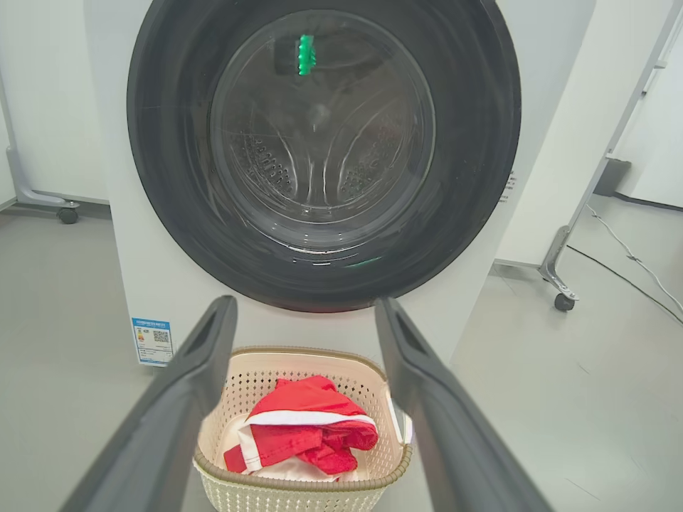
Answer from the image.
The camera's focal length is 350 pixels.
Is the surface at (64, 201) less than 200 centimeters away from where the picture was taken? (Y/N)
Y.

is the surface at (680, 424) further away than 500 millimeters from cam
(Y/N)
Y.

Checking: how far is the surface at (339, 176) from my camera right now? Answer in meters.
0.51 meters.

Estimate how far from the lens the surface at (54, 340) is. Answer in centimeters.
65 centimeters.

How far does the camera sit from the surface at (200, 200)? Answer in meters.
0.46 meters.

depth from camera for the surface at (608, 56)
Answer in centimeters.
91 centimeters.

